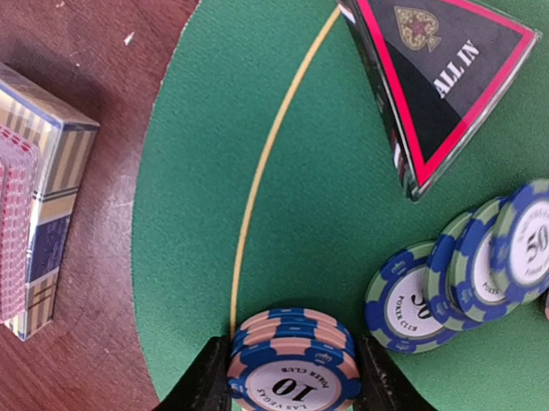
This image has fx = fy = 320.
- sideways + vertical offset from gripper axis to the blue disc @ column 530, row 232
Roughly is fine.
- right: 7 cm, then up: 4 cm
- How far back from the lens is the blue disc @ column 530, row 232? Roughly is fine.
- 7 cm
